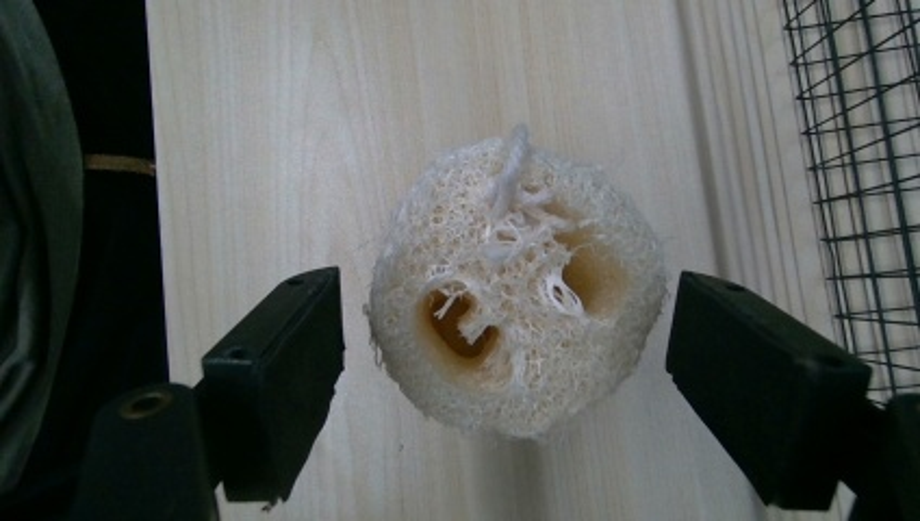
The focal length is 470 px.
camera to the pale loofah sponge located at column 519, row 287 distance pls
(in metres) The camera is 0.095 m from the pale loofah sponge located at column 519, row 287.
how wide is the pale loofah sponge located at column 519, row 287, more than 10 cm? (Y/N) N
